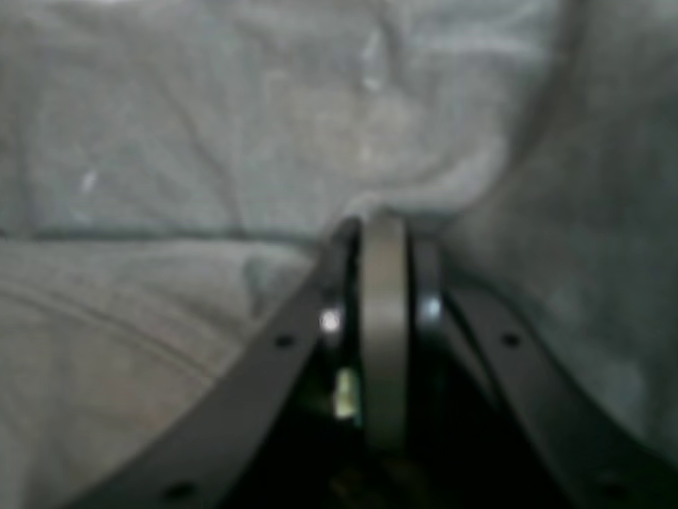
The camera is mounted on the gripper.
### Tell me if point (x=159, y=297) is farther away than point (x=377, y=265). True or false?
true

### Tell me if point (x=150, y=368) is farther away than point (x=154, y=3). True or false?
false

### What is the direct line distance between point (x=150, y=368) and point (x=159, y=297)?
approximately 0.6 inches

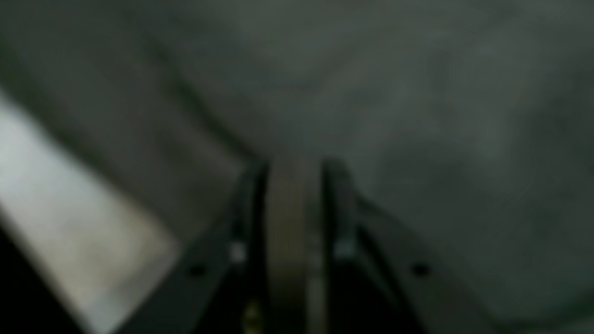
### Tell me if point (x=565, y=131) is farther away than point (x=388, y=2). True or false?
false

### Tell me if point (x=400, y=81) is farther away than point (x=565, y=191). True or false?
true

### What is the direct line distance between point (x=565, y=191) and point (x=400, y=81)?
approximately 3.1 inches

